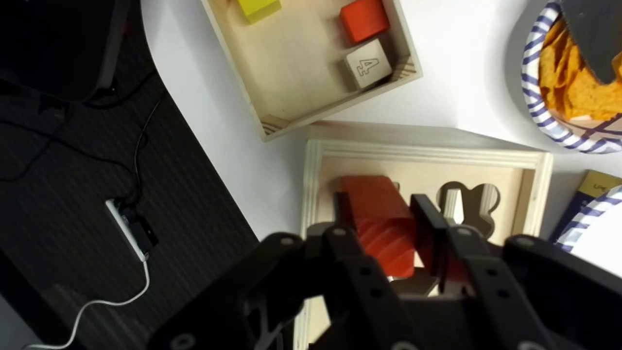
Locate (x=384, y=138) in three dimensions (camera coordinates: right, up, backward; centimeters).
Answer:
(4.5, 2.4, -22.6)

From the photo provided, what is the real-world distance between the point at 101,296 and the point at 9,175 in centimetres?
50.5

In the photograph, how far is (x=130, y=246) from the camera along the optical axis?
123.3cm

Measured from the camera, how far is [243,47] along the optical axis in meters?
0.318

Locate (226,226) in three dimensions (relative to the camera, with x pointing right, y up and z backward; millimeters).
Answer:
(-295, -169, -1212)

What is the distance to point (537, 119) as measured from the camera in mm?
299

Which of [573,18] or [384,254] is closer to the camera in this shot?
[384,254]

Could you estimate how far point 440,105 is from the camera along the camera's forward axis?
1.084 feet

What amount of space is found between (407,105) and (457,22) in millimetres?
82

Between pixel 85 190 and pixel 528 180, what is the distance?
4.334 ft

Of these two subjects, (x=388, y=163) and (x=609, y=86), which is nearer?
(x=388, y=163)

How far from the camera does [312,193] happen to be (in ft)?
0.685

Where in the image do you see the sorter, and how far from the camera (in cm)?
[427,154], 20.2 cm

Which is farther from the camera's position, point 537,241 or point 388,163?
point 388,163

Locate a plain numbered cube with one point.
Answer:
(368,64)

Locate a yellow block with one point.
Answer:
(259, 8)

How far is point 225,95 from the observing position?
329 millimetres

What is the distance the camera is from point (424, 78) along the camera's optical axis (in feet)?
1.067

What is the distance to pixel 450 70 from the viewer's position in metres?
0.323

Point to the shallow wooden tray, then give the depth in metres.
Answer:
[296, 124], 0.277 metres

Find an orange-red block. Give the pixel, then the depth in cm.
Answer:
[381,200], 17.3 cm

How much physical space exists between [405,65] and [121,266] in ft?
4.243
